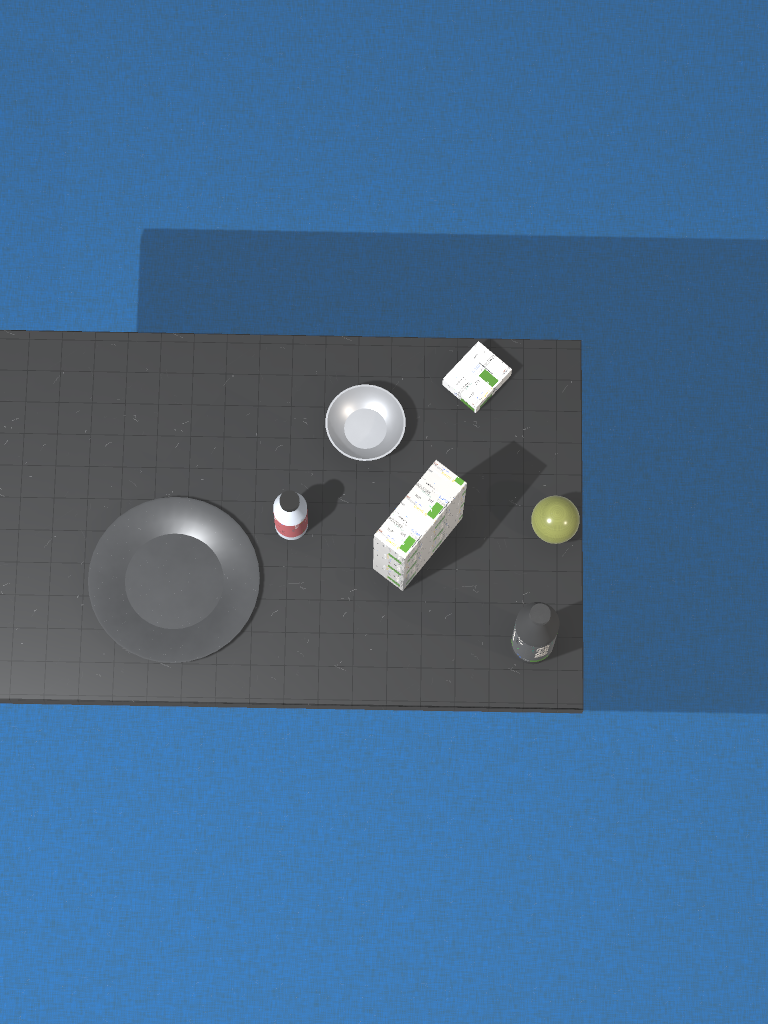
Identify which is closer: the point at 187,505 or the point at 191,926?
the point at 187,505

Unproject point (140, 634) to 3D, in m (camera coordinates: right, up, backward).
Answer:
(-0.368, -0.185, -4.076)

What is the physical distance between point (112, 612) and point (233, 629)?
18.6cm

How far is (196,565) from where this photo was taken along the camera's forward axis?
411.4cm

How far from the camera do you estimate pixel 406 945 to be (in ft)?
16.05

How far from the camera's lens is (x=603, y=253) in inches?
207.54

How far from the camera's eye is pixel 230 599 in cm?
409.4

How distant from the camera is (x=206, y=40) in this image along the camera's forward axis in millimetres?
5390

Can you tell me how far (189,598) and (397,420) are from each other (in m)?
0.42

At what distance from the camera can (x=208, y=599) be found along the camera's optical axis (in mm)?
4099

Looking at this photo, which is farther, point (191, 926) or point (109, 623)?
point (191, 926)

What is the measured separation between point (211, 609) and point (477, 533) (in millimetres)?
424

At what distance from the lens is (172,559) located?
13.504 feet

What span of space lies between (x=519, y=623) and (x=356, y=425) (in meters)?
0.45

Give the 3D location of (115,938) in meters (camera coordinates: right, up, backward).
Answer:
(-0.487, -0.774, -4.891)

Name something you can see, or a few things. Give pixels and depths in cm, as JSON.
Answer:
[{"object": "bottle", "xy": [535, 632], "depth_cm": 393.5}, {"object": "ball", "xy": [555, 519], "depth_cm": 406.9}]

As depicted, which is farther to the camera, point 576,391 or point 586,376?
point 586,376

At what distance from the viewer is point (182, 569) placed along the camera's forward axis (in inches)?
161.88
